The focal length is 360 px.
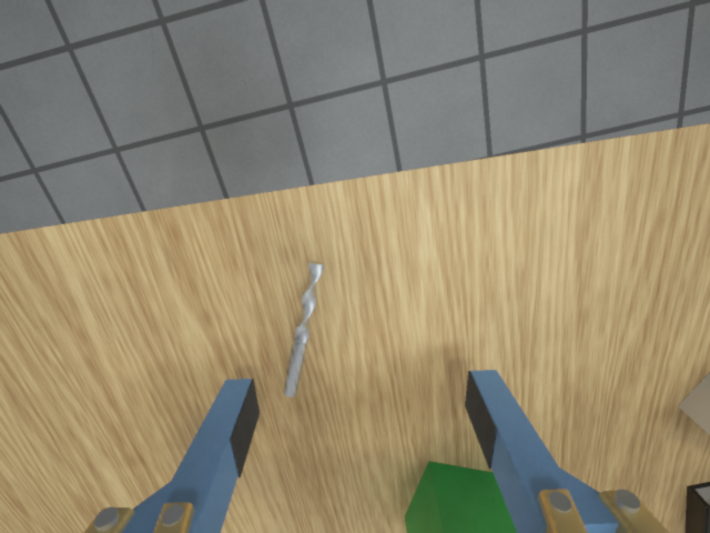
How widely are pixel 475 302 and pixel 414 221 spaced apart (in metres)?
0.04

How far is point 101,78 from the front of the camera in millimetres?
111

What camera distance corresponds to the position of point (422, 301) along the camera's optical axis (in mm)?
140

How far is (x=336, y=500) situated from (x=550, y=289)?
145 mm

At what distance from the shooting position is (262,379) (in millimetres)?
154

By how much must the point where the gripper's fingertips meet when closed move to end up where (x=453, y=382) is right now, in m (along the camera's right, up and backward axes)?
(0.039, -0.004, -0.024)

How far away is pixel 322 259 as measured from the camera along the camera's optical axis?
133 mm

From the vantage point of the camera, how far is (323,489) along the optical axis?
180mm

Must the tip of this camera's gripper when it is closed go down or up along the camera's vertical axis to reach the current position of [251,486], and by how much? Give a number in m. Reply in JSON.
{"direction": "down", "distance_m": 0.064}

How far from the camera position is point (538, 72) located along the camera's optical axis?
11.0 cm

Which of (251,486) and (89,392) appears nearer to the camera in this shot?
(89,392)

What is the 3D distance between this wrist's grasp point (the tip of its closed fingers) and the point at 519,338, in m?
0.07

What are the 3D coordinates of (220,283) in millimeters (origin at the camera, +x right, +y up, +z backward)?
(-51, -6, -137)

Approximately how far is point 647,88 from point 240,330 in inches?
6.34

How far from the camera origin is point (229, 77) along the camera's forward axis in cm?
11.1

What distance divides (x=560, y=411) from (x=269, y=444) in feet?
0.43

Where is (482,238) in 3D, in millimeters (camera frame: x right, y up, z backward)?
(45, 10, -130)

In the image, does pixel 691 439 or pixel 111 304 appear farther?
pixel 691 439

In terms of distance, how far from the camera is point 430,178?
0.399ft

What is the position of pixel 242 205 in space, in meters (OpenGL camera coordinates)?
(-0.039, 0.021, -0.125)

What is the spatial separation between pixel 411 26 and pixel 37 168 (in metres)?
0.13

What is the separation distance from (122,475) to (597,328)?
225mm

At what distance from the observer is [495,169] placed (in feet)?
0.40

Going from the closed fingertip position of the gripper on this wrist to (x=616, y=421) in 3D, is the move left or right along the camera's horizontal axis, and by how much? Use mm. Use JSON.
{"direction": "right", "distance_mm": 115}
